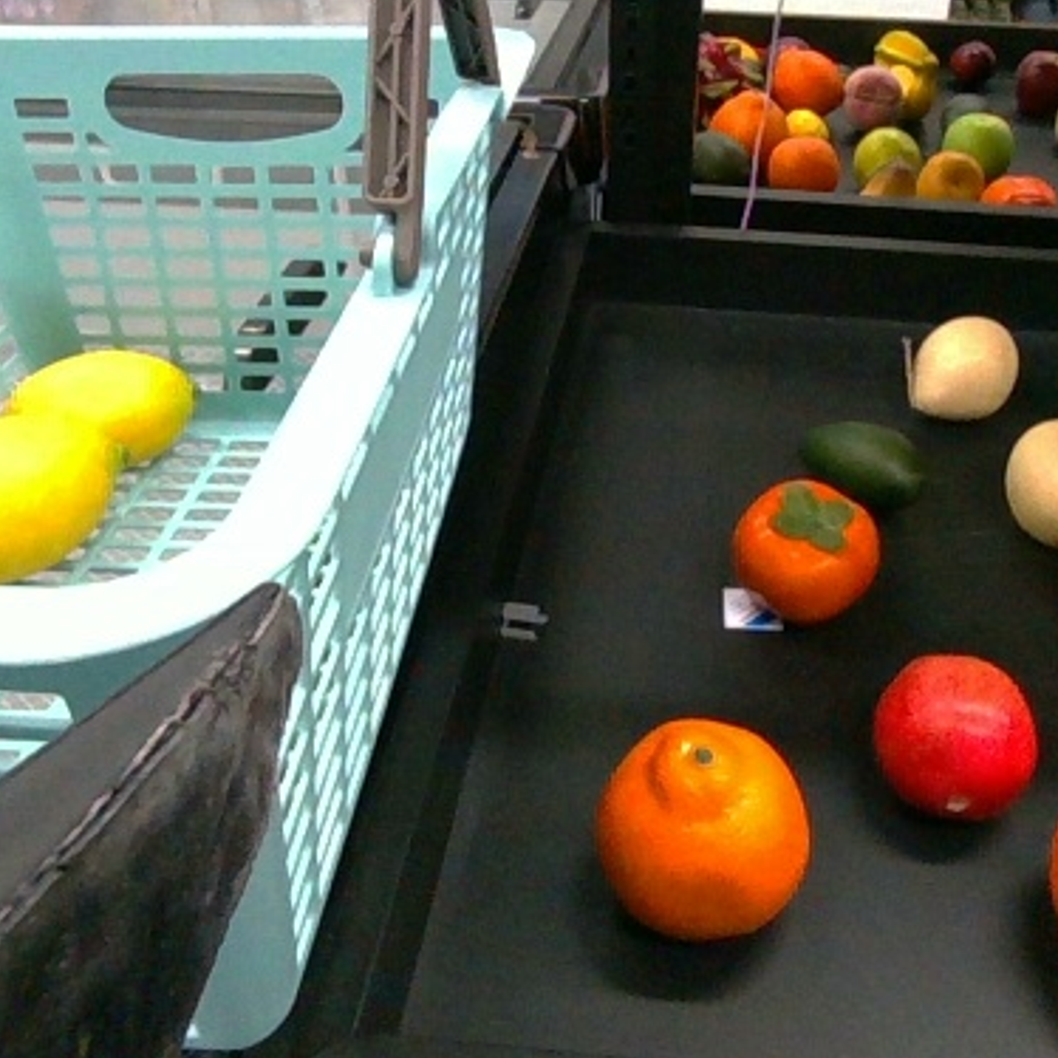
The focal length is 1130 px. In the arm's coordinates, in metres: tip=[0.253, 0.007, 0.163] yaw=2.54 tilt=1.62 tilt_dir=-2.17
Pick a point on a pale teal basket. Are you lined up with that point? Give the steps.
Pale teal basket: pixel (355, 439)
Where the gripper would land, going straight down: below the image
Offset right in the image ≈ -0.064 m
Offset up in the image ≈ 0.110 m
Image right, in the arm's axes = (cos(yaw), sin(yaw)) = (cos(2.54), sin(2.54)) = (-0.824, 0.566)
Image up, in the arm's axes = (-sin(yaw), cos(yaw)) = (-0.566, -0.824)
Move = offset right · image right + offset up · image up = -0.064 · (-0.824, 0.566) + 0.110 · (-0.566, -0.824) = (-0.010, -0.127) m
Goal = tip + move = (0.253, 0.007) + (-0.010, -0.127) = (0.243, -0.120) m
Length of the move = √((-0.010)² + (-0.127)²) = 0.127 m
Lined up (within 0.02 m)? 0.127 ≥ 0.02, so no
